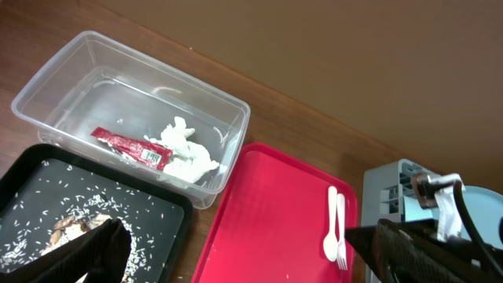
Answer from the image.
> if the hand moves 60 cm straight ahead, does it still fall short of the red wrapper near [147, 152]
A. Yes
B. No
B. No
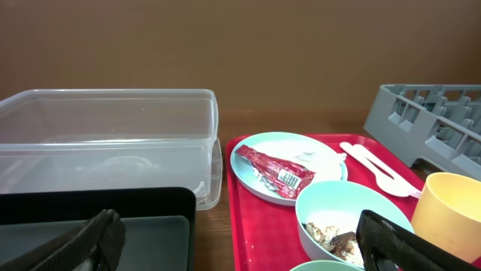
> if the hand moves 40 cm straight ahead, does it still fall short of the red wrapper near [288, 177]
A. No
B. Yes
A. No
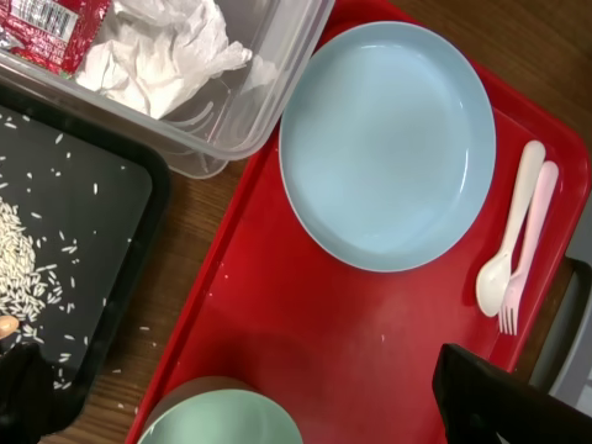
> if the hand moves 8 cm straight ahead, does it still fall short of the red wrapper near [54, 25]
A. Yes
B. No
A. Yes
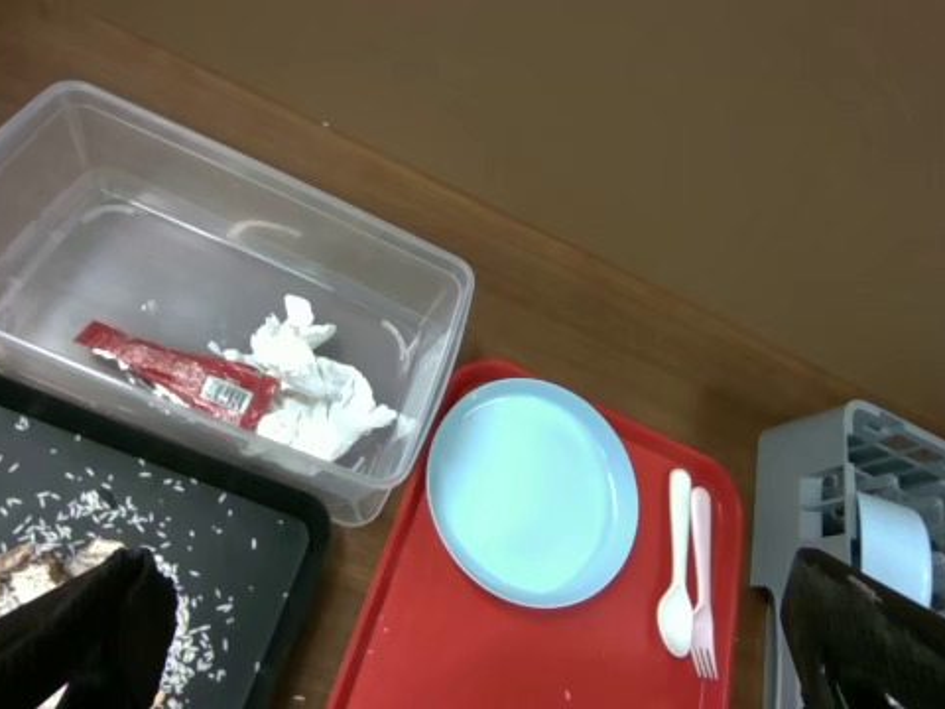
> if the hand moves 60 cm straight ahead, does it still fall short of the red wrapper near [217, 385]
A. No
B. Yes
A. No
